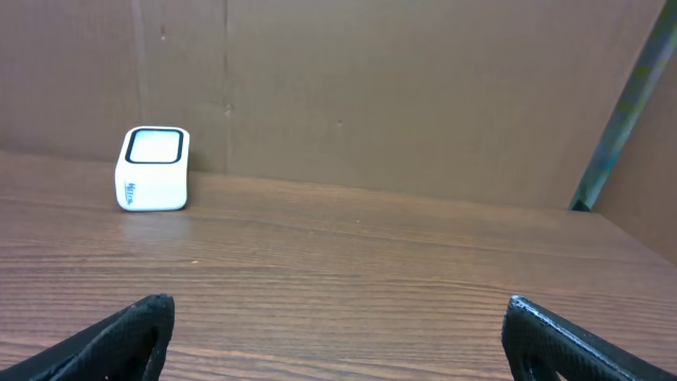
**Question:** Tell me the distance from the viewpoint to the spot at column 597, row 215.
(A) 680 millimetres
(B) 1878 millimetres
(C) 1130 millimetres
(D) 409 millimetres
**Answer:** (A)

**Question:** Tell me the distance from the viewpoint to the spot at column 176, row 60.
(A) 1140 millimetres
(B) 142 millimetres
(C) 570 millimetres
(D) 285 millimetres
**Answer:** (C)

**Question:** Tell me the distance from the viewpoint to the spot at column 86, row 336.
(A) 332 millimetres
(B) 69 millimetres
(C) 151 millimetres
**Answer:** (B)

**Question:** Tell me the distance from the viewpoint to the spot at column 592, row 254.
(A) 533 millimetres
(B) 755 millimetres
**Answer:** (A)

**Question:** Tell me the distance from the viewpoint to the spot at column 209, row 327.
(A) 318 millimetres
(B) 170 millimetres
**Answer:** (A)

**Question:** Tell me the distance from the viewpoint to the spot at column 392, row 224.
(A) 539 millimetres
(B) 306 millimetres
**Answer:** (A)

